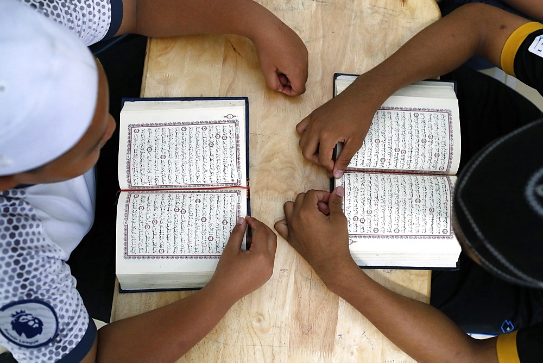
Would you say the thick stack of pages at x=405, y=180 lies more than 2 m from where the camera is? No
